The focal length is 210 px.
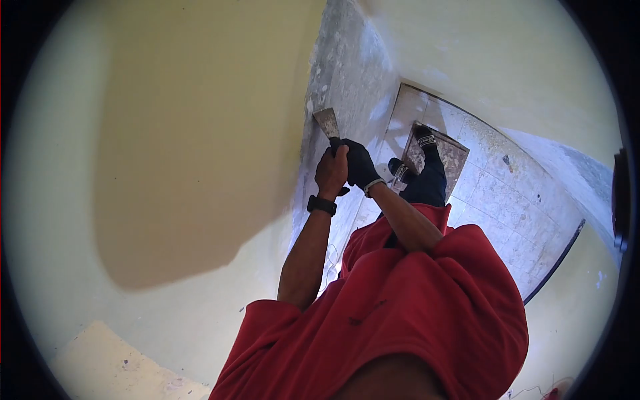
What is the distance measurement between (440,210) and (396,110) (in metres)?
1.508

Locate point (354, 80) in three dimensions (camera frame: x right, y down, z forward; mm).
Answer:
(119, -372, 544)

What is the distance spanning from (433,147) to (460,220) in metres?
1.234

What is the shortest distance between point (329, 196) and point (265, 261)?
0.806 ft

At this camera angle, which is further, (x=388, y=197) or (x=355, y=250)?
(x=355, y=250)

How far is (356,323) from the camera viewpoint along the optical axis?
0.227 metres

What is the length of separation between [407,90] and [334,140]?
155.8cm

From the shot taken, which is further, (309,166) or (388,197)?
(309,166)

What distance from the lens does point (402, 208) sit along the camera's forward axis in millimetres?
369

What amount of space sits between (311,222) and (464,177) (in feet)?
5.997

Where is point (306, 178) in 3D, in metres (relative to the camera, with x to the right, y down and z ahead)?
(-0.024, -0.058, 0.546)

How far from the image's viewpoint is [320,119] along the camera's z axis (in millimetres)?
428

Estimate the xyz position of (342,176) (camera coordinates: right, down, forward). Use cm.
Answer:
(5.4, -5.0, 42.2)

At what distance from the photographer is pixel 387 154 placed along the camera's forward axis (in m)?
1.897

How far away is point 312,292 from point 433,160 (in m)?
0.947

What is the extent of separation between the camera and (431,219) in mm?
466

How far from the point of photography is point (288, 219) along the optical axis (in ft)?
1.807

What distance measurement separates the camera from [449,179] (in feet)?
3.386

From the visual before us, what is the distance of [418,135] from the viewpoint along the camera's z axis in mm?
1020

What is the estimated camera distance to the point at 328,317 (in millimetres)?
229
